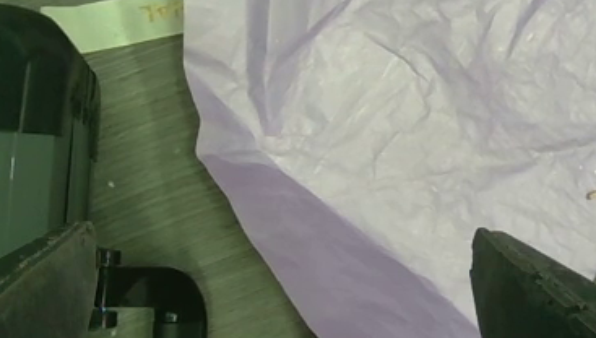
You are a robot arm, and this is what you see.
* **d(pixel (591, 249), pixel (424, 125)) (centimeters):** 11.6
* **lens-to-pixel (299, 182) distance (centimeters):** 35.1
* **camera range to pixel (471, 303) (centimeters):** 36.9
